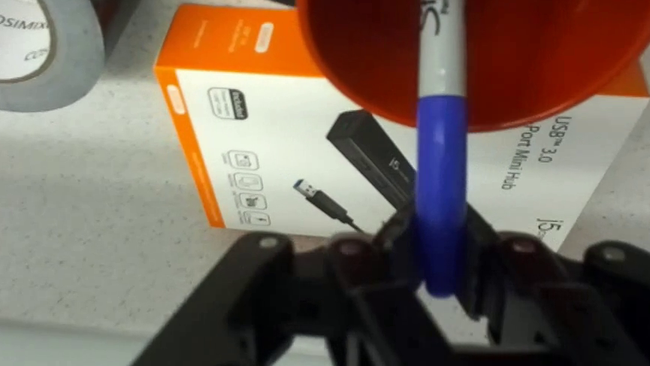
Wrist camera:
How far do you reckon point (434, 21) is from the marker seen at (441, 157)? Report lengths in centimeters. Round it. Roughly 4 centimeters.
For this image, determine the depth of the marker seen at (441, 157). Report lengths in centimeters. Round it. Roughly 15 centimeters.
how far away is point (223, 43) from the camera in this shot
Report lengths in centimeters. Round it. Roughly 23 centimeters.
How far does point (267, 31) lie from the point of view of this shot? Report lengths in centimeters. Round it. Roughly 23 centimeters.
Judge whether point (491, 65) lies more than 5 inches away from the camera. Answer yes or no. Yes.
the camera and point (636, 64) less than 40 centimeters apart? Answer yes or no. Yes.
